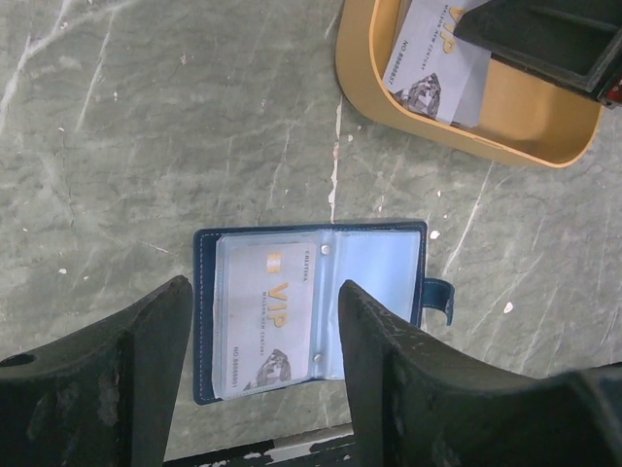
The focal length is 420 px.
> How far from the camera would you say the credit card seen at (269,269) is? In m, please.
0.237 m
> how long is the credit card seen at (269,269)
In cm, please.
8.6 cm
